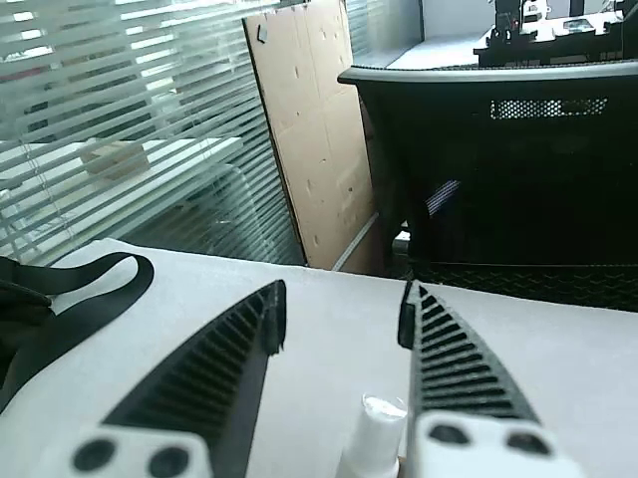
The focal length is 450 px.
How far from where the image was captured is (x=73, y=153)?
0.73 metres

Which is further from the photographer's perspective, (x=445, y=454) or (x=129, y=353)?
(x=129, y=353)

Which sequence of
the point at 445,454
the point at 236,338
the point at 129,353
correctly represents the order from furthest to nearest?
the point at 129,353
the point at 236,338
the point at 445,454

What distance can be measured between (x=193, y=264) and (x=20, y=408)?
248 mm

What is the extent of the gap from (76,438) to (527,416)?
8.0cm

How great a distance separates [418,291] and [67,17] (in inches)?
31.67

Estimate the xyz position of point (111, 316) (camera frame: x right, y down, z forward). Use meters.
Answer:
(-0.248, 0.088, 0.517)

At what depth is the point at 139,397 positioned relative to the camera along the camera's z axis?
0.295ft

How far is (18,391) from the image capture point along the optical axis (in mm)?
432

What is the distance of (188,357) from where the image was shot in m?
0.10

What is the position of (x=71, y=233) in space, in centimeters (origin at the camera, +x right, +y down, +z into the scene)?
(-41.7, -1.0, 73.5)

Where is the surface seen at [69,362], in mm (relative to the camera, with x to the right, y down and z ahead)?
(-264, 126, 461)

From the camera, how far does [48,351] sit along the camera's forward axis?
464 mm

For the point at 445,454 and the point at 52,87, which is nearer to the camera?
the point at 445,454

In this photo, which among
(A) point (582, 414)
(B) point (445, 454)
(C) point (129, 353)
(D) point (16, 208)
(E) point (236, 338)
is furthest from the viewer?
(D) point (16, 208)

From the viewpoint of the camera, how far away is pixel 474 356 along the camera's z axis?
0.10 meters

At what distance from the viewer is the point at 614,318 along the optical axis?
402 millimetres

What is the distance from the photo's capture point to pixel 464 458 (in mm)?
73

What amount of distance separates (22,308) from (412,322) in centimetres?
49.5

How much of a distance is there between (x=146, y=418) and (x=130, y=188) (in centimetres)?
81.4

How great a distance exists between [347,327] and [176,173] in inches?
23.75

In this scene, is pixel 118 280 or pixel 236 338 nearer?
pixel 236 338

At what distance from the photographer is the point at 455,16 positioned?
6.528 feet
